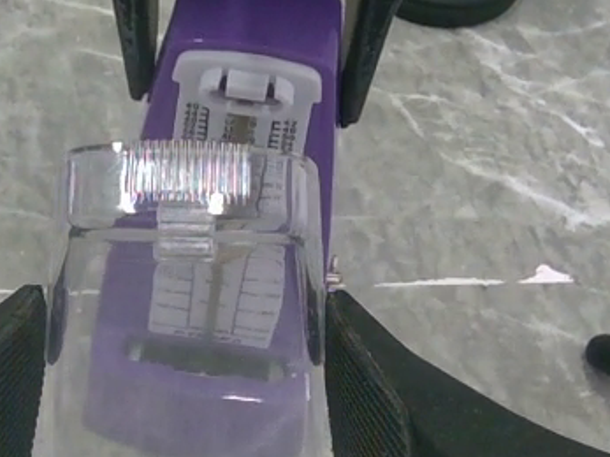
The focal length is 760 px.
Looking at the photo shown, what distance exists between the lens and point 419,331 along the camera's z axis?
0.36m

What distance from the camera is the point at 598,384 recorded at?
363 millimetres

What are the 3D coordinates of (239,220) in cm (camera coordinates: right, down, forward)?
(-1.2, -0.1, 14.0)

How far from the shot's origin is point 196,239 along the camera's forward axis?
5.55 inches

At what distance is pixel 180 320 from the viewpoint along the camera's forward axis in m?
0.15

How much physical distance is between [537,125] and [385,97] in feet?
0.27

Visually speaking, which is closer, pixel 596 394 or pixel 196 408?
pixel 196 408

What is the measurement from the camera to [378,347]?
11.5 cm

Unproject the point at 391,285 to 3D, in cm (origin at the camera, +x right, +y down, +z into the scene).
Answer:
(3.9, 2.7, 36.9)

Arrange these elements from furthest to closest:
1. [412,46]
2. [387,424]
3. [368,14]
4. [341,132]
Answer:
[412,46], [341,132], [368,14], [387,424]

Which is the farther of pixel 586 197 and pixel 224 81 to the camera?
pixel 586 197

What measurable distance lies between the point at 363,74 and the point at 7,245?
0.21 m

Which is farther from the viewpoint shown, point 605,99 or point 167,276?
point 605,99

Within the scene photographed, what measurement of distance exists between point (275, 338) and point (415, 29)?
33.3 cm

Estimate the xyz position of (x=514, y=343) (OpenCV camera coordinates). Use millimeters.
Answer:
(94, 53, 366)

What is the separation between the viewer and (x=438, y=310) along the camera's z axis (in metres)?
0.37

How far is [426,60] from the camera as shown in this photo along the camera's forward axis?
438 mm

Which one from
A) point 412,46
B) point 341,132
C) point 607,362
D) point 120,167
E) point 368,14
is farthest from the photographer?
point 412,46

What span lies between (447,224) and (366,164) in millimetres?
50

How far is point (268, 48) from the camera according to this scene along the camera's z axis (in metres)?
0.17

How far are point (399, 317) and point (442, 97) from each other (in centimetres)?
13.4

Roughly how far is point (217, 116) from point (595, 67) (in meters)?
0.34

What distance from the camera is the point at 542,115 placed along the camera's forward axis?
433 mm
